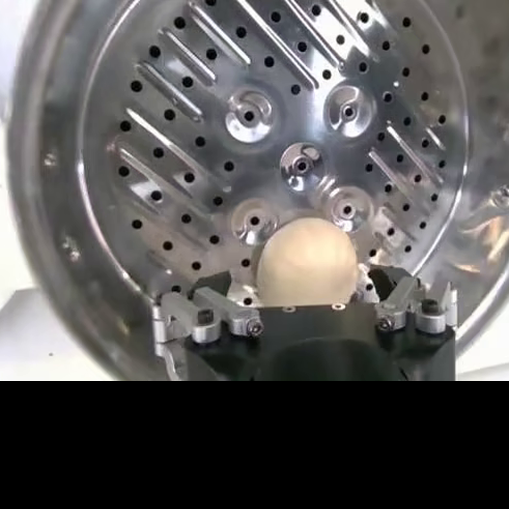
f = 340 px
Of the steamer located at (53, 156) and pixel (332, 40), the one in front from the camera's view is the steamer located at (53, 156).
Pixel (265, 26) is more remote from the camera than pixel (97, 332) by 0.042 m.
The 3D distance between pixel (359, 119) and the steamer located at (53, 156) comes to 0.186 m.
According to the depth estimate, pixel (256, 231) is 0.246 m from the camera.
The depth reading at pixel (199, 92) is 0.217 m.
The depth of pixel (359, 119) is 0.239 m.
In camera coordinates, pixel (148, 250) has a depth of 0.238 m.
